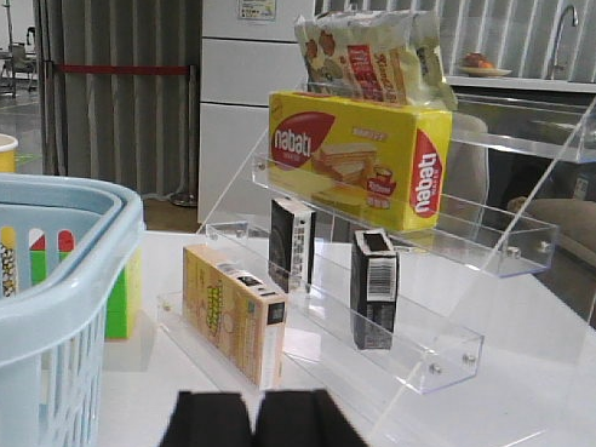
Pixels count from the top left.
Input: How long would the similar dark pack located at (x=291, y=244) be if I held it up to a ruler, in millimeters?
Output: 79 mm
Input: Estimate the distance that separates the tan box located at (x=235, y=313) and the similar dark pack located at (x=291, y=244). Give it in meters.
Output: 0.075 m
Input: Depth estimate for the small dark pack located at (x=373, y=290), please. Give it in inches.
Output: 16.6 in
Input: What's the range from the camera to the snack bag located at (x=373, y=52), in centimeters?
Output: 49.7 cm
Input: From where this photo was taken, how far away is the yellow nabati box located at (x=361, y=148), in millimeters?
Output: 482 mm
